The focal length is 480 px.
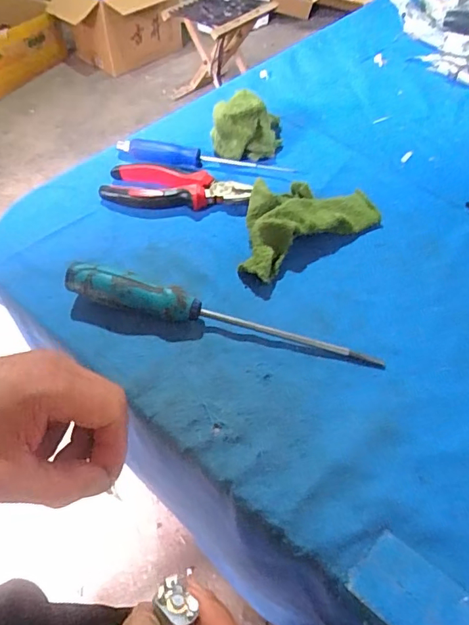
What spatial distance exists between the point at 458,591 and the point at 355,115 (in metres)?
0.501

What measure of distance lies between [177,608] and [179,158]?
16.52 inches

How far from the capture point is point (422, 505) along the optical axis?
0.297 m

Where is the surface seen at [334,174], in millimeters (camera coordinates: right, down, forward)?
(106, -146, 507)

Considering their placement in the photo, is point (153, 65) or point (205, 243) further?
point (153, 65)

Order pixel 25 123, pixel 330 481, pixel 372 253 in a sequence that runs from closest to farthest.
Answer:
pixel 330 481
pixel 372 253
pixel 25 123

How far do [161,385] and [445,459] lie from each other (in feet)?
0.653

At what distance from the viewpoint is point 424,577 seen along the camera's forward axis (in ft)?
0.894

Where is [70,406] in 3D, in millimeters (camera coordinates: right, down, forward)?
(-88, 50, 258)

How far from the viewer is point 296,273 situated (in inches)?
16.50

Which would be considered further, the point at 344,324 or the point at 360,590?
the point at 344,324

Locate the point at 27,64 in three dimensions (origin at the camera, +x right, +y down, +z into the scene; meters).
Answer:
(-0.787, -0.947, 1.831)

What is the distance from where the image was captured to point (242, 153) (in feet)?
1.678

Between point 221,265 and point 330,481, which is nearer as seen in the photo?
point 330,481

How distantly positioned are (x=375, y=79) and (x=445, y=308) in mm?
386

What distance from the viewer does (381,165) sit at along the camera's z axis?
519 millimetres

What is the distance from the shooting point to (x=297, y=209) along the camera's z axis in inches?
16.79

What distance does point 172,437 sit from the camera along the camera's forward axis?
325 millimetres

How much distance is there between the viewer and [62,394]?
25.4 centimetres

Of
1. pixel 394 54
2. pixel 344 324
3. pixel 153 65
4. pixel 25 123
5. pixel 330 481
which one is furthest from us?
pixel 153 65

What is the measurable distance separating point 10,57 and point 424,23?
1613mm

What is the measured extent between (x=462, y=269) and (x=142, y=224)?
294 millimetres

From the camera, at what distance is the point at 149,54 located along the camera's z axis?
192.3cm
